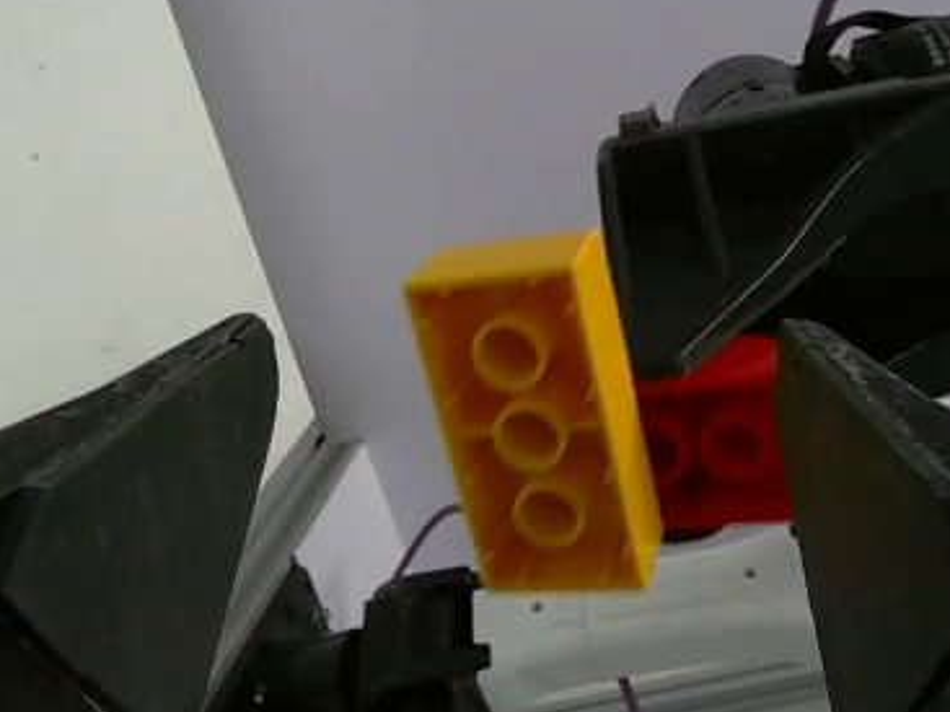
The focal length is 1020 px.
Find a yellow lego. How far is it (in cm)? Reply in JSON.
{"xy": [516, 324], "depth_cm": 16.9}
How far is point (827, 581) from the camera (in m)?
0.12
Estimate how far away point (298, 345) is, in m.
0.86
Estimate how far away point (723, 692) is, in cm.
82.8
